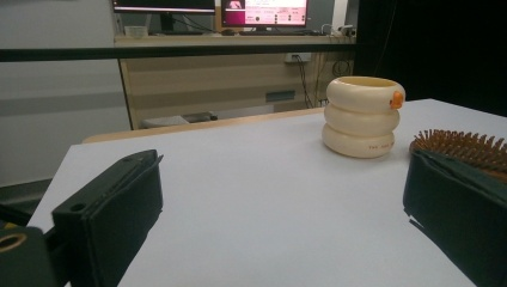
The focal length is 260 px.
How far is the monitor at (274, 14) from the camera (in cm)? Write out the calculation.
True size ≈ 61.0 cm
Endpoints: (221, 14), (306, 14)
Size in pixels = 306 − 221 = 85 px
Depth = focal length × true size ÷ size in pixels = 260 × 61.0 ÷ 85 = 186.6 cm
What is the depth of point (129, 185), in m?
0.071
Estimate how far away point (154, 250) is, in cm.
20.8
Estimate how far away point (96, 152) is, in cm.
37.3
